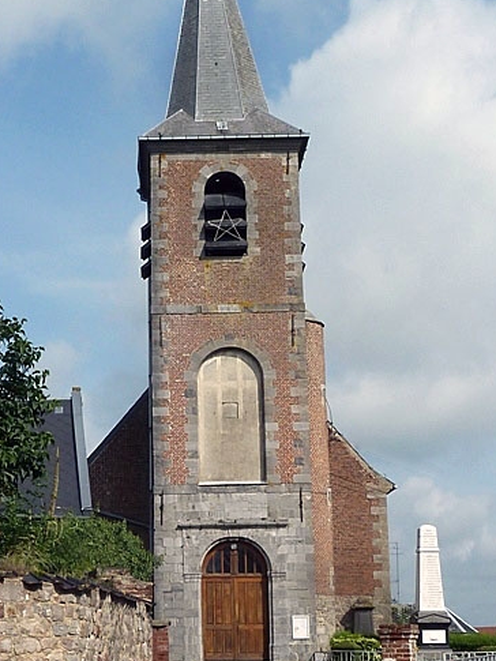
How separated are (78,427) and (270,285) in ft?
23.6

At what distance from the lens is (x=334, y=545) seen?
33378 millimetres

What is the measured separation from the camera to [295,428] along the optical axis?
100 feet

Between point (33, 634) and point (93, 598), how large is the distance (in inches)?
38.4

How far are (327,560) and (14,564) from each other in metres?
23.2

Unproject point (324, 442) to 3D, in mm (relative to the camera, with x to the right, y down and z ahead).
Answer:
(2195, 3188, 33914)

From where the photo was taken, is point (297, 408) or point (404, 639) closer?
point (404, 639)

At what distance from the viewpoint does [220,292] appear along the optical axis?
31.4 m

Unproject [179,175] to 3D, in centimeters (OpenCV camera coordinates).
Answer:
(-186, -420, 3226)

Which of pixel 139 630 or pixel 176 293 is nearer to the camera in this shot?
pixel 139 630

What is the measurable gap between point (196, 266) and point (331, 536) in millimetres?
8523

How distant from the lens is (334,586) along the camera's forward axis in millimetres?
32837

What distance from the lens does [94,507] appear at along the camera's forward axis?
31.6 metres

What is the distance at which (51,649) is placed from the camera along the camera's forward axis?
9784 mm

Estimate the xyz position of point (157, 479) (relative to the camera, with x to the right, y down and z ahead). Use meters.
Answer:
(-2.31, 3.79, 30.13)

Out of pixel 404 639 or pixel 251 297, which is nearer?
pixel 404 639

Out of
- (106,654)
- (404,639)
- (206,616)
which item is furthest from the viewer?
(206,616)

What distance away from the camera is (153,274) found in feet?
103

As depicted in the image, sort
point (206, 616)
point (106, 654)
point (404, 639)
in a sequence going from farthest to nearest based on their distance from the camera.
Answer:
point (206, 616) > point (404, 639) > point (106, 654)

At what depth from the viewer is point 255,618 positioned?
29824mm

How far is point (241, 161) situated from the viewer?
1278 inches

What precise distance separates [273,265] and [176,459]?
5.78 metres

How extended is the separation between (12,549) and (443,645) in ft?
80.3
